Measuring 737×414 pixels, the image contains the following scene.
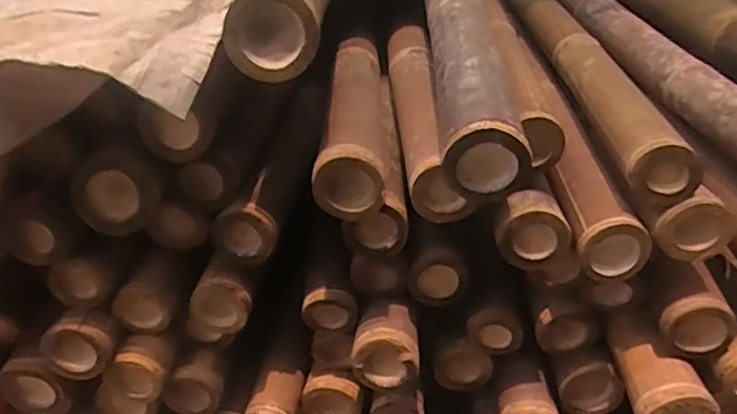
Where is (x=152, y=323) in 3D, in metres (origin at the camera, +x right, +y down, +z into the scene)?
(-0.269, 0.144, 0.762)

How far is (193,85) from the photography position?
57.7 centimetres

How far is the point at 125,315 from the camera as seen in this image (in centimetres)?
73.5

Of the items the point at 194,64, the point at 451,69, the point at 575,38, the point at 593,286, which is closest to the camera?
the point at 194,64

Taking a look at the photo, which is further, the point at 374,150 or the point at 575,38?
the point at 575,38

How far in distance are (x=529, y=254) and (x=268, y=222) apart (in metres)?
0.30

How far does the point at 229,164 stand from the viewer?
736 mm

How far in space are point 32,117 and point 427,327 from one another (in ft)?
1.71

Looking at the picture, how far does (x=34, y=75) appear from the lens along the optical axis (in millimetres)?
545

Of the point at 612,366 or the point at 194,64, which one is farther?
the point at 612,366

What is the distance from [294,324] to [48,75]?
515 mm

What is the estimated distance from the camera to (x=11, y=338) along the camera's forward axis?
86.5 cm

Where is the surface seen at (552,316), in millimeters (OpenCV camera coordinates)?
(234, 139, 778)

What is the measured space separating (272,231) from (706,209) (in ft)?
1.54

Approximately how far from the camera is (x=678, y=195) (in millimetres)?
631

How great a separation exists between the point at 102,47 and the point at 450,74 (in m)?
0.34

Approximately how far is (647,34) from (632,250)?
442 mm

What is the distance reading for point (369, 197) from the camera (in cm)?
65.6

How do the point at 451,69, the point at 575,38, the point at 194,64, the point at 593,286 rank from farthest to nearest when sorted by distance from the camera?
the point at 575,38, the point at 593,286, the point at 451,69, the point at 194,64

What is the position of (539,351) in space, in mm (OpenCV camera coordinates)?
(228, 193, 817)

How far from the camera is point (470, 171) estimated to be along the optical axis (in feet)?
1.85

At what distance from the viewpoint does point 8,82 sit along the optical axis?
0.54 metres

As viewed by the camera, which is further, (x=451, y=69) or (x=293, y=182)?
(x=293, y=182)
